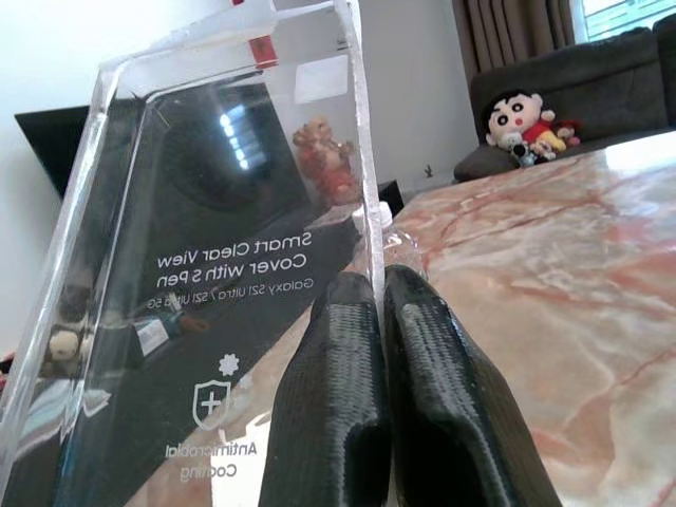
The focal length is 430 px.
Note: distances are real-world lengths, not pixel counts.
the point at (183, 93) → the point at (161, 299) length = 0.075 meters.
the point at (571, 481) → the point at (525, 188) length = 0.580 meters.
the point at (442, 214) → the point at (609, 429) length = 0.533 meters.
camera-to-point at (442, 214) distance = 0.748 meters.
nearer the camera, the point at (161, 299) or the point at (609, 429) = The point at (161, 299).
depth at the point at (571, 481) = 0.223 meters.
